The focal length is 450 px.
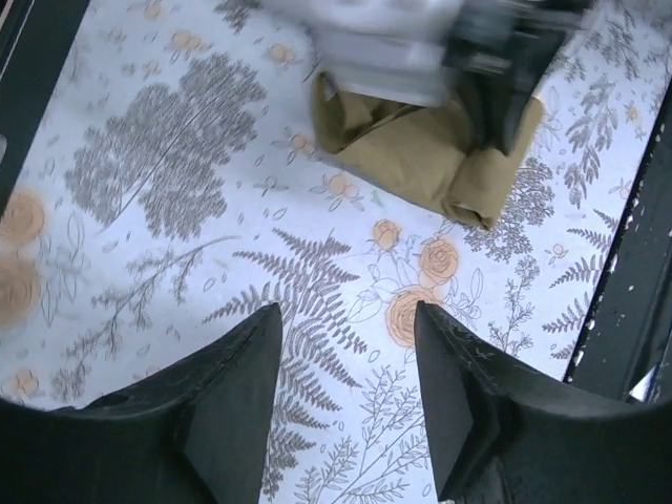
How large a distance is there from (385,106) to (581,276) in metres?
0.181

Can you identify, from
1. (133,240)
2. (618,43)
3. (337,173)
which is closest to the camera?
(133,240)

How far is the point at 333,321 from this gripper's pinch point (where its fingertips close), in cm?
13.2

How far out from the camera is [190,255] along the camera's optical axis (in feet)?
0.888

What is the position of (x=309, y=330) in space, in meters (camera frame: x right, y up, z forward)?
(-0.016, -0.048, 0.276)

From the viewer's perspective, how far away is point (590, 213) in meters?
0.318

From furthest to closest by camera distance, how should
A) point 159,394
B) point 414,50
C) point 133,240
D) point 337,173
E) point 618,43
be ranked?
point 618,43 → point 337,173 → point 133,240 → point 414,50 → point 159,394

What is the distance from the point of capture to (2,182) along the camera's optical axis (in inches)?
9.80

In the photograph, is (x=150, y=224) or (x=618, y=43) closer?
(x=150, y=224)

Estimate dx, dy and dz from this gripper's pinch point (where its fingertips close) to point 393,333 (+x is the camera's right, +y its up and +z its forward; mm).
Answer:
(32, -31, 135)

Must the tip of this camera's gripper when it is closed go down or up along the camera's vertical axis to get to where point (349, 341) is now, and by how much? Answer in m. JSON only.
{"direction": "down", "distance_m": 0.035}

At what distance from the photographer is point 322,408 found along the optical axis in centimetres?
27.2

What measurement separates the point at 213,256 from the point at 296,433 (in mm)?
116

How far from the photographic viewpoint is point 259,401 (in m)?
0.113

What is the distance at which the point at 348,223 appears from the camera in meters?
0.288

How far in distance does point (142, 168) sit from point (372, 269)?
0.151 metres

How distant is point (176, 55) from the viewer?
0.930ft

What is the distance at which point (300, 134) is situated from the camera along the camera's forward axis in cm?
29.0

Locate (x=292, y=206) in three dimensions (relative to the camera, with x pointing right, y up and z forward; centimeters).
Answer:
(-2.7, 2.8, 28.4)

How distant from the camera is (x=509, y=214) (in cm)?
30.7

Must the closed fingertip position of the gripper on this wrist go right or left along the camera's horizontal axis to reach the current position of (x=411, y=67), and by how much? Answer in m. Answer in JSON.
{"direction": "right", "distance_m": 0.018}

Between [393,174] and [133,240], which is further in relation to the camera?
[393,174]

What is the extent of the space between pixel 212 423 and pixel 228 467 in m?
0.015

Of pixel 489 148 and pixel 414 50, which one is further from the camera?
pixel 489 148

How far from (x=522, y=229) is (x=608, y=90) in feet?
0.444

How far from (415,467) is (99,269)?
22.3 cm

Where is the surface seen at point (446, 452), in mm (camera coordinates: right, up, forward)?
(25, -45, 100)
